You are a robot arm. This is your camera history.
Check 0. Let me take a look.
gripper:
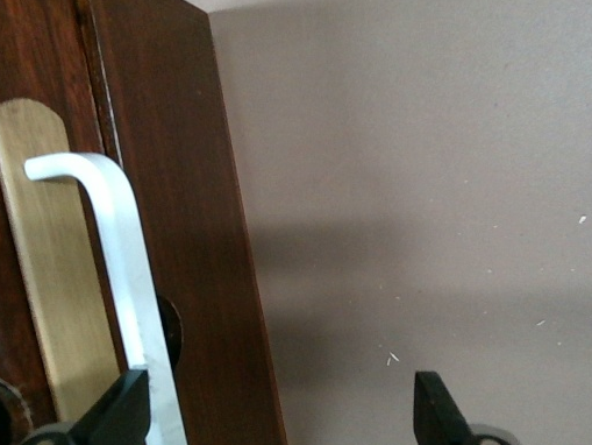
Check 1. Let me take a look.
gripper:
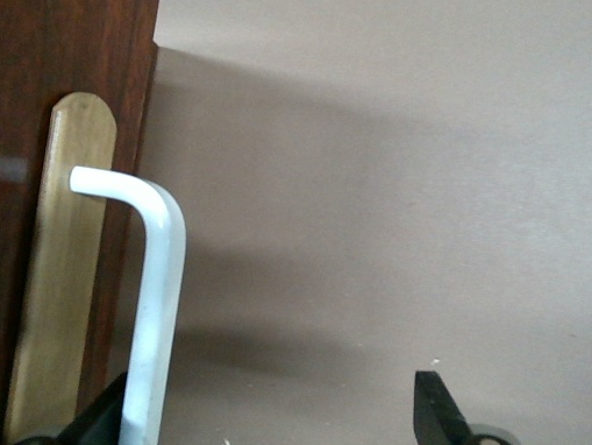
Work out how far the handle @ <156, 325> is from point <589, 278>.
23.3 cm
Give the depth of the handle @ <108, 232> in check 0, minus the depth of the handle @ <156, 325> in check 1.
2.7 cm
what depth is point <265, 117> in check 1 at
27.5 cm
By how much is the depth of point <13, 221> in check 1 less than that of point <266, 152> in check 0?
16.9 cm
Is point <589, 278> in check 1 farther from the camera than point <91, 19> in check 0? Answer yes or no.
yes
